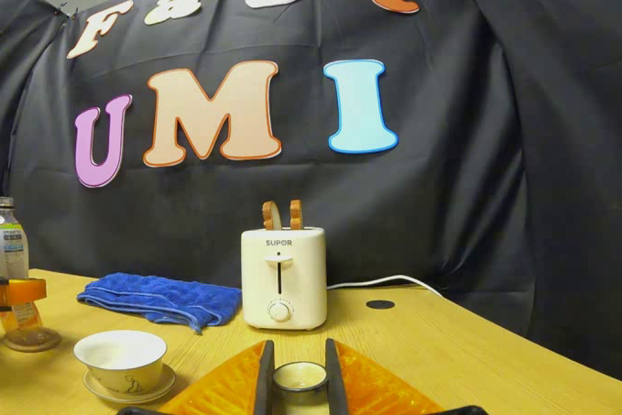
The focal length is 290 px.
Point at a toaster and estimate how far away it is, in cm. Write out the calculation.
Location: (284, 278)
Edge pixels: (240, 268), (326, 265)
Size in the image = √((326 − 240)² + (268 − 265)²) = 86 px
Actual size ≈ 12.8 cm
Distance from the camera = focal length × actual size ÷ size in the image = 290 × 12.8 ÷ 86 = 43.2 cm
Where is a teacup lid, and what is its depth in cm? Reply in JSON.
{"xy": [299, 407], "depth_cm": 10.1}
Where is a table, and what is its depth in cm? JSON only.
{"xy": [495, 375], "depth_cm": 21.3}
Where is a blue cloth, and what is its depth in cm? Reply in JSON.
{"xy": [160, 299], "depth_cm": 46.0}
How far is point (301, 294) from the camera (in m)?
0.400
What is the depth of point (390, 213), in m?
0.657
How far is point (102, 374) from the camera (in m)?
0.164
